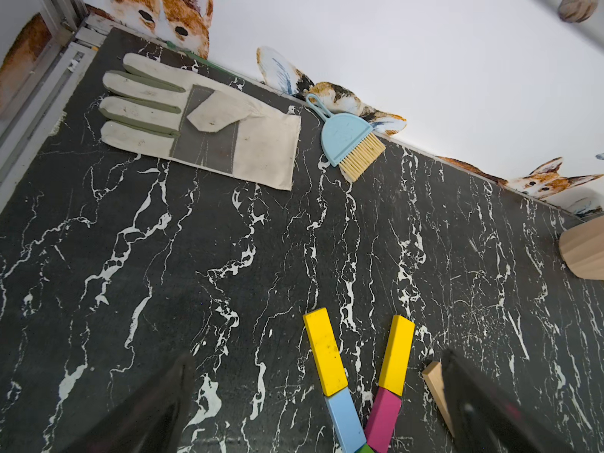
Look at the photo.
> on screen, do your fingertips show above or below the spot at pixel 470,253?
The fingertips appear below the spot at pixel 470,253 in the photo.
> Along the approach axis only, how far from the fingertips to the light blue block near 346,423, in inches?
Estimated 3.9 in.
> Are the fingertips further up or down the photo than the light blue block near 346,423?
In the photo, the fingertips appear further up.
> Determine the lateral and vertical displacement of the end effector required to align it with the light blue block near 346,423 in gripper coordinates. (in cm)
The gripper should go 3.1 cm to the right and 24.0 cm down.
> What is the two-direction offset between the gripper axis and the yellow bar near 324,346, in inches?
In the end effector's frame, pointing the fingers straight at the yellow bar near 324,346 calls for a shift of 0.2 in to the right and 7.1 in down.
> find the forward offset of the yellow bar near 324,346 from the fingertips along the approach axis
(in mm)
Close to 149 mm.
